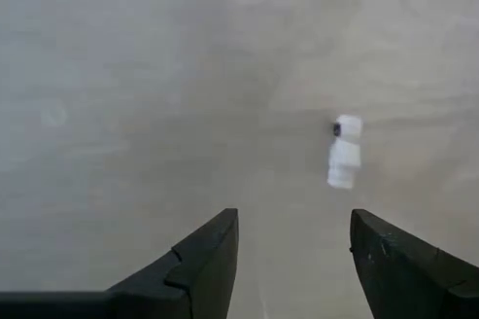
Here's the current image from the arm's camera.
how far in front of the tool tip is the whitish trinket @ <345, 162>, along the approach 5.9 cm.
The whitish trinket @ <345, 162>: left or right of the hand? Right.
